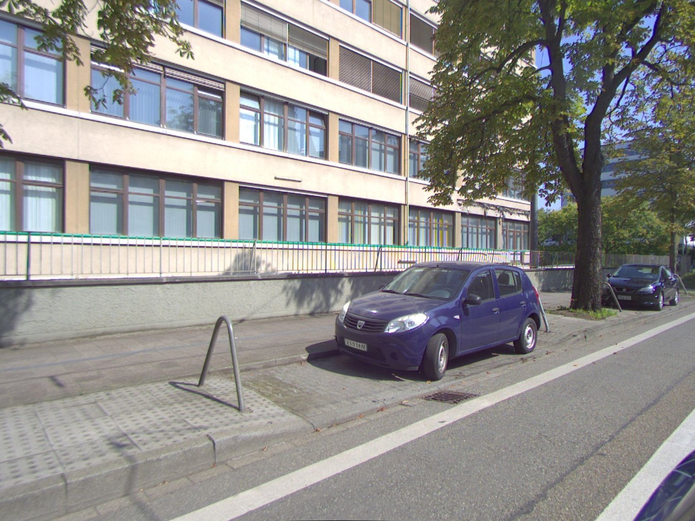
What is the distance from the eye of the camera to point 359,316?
601 centimetres

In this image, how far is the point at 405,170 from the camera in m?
26.5

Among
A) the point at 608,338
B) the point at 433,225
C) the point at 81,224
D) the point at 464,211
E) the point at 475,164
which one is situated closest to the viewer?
the point at 608,338

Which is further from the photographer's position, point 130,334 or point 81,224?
point 81,224

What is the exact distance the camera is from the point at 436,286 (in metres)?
7.66

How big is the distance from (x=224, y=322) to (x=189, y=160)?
10.7 meters

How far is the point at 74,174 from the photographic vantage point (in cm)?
1470

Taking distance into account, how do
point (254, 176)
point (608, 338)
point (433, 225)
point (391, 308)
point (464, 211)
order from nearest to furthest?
1. point (391, 308)
2. point (608, 338)
3. point (254, 176)
4. point (433, 225)
5. point (464, 211)

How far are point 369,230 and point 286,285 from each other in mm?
15294

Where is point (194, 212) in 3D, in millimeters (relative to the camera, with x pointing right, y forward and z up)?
(-6349, 17726, 1923)

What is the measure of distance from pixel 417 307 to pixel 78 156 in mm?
14154

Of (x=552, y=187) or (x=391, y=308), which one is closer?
(x=391, y=308)

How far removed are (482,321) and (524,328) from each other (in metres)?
1.30

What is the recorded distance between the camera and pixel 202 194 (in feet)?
59.9

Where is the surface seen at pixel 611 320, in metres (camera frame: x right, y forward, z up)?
(6.18, 10.22, -1.34)

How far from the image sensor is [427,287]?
6.56m

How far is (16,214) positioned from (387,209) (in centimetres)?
1785

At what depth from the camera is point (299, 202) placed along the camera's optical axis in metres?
21.7

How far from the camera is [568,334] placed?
28.6ft

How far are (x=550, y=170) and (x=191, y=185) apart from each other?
13608 millimetres

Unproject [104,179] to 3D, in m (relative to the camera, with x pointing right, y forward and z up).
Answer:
(-8.96, 15.72, 2.89)

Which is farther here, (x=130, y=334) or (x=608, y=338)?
(x=608, y=338)

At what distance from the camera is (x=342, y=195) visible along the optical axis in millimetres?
23156
